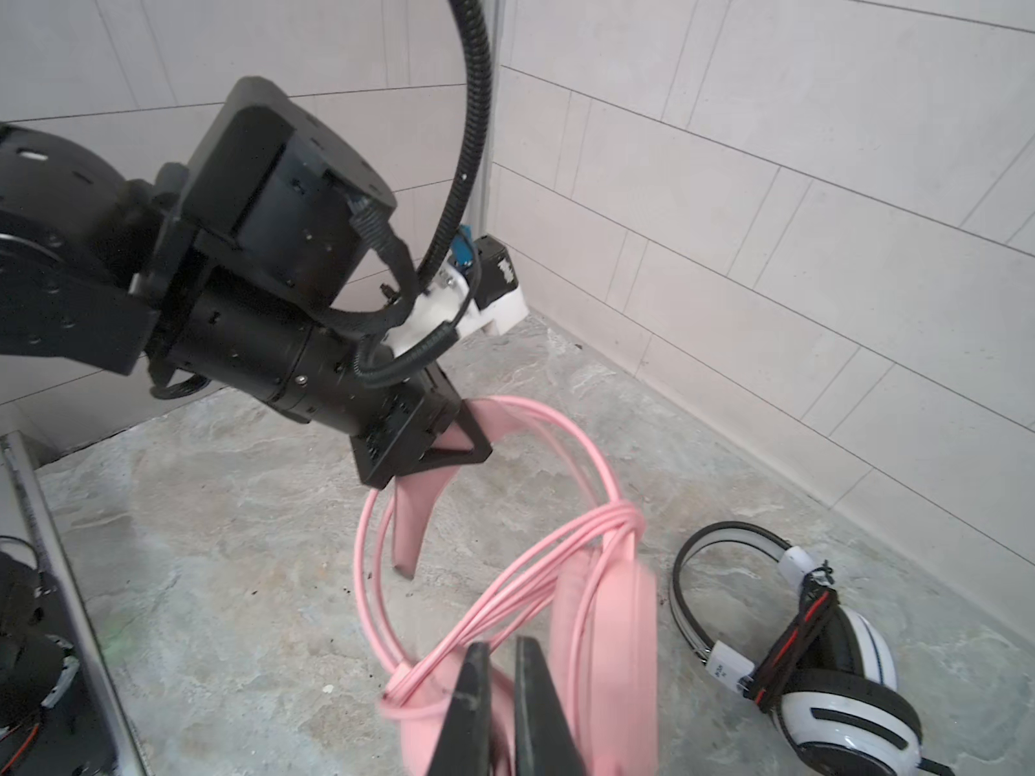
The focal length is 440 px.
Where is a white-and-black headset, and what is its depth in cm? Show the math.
Position in the image: (819, 683)
Endpoints: (757, 705), (867, 621)
Span in the image = sqrt((867 - 757)**2 + (705 - 621)**2) = 138 px
Physical span ~ 12.2 cm
Depth = focal length * physical span / span in the image = 440 * 12.2 / 138 = 38.9 cm
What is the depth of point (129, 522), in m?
0.479
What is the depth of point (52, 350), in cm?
16.2
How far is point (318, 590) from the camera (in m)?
0.454
